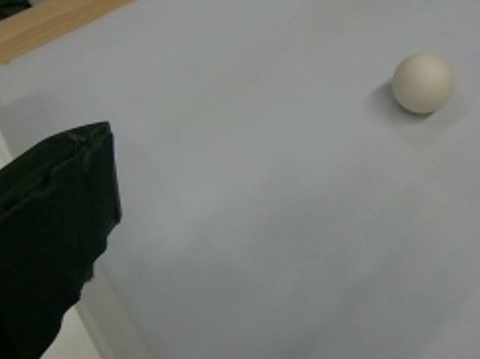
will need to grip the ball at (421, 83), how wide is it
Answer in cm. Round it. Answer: Maybe 4cm.
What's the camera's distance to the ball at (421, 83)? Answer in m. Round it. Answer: Looks like 0.27m.
